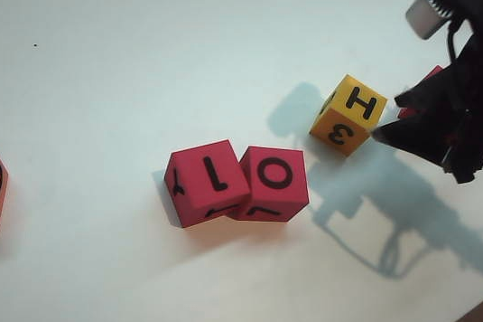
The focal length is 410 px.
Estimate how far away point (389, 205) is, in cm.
42.8
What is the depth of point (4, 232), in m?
0.309
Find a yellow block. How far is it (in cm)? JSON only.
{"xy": [348, 113], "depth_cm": 39.6}
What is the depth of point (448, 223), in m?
0.443
